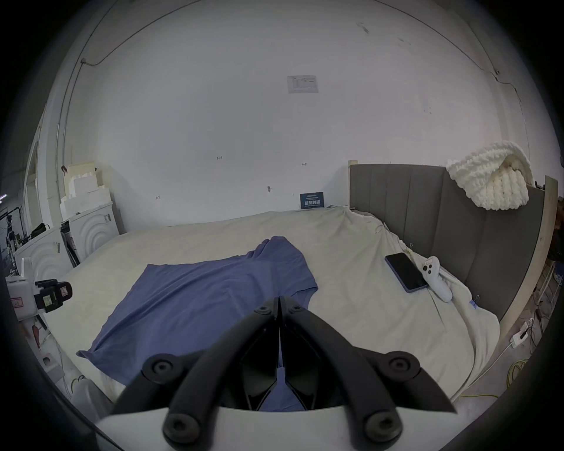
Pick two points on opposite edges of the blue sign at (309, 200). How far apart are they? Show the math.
True size ≈ 17.4 cm
Edge pixels: (300, 201), (323, 199)
Size in pixels = √((323 − 300)² + (201 − 199)²) = 23 px
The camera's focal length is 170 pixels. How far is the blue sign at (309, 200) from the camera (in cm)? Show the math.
Depth = focal length × true size ÷ size in pixels = 170 × 17.4 ÷ 23 = 128.6 cm
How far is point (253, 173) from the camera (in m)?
1.151
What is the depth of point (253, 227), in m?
0.915
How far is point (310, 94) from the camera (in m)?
0.961
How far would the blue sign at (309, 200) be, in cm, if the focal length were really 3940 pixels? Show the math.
Depth = focal length × true size ÷ size in pixels = 3940 × 17.4 ÷ 23 = 2980.7 cm
